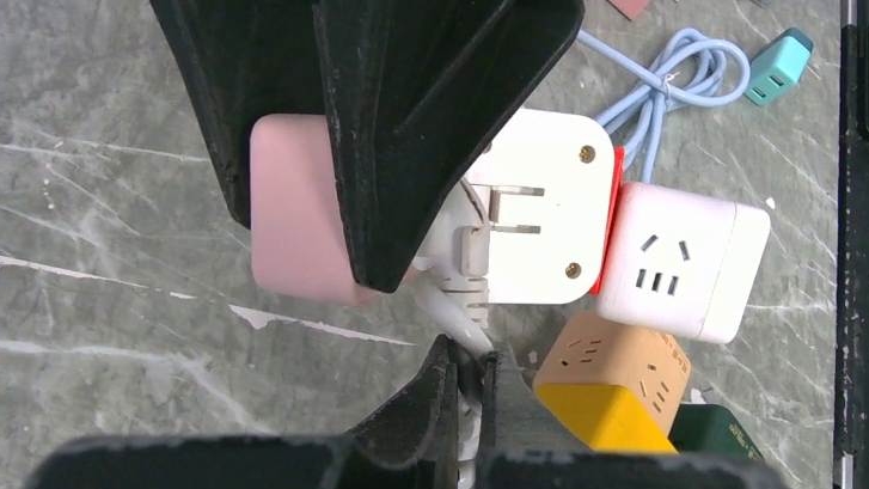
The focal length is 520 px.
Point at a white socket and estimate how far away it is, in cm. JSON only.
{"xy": [687, 239], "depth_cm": 18.9}
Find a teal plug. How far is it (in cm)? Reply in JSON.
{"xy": [779, 60], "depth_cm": 39.3}
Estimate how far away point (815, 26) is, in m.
0.474
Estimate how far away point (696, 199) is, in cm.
18.9
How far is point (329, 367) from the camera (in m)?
0.288
